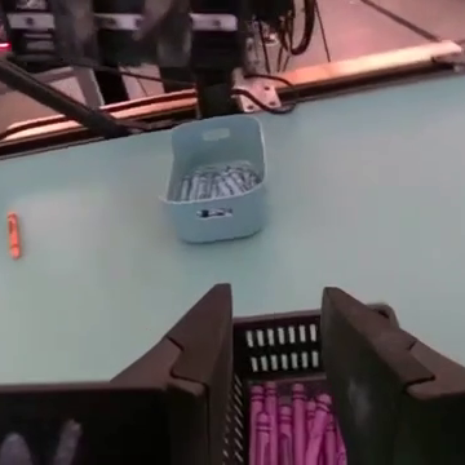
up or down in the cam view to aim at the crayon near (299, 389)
Down

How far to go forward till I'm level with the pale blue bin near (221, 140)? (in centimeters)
40.8cm

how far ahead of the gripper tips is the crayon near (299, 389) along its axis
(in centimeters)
12.5cm

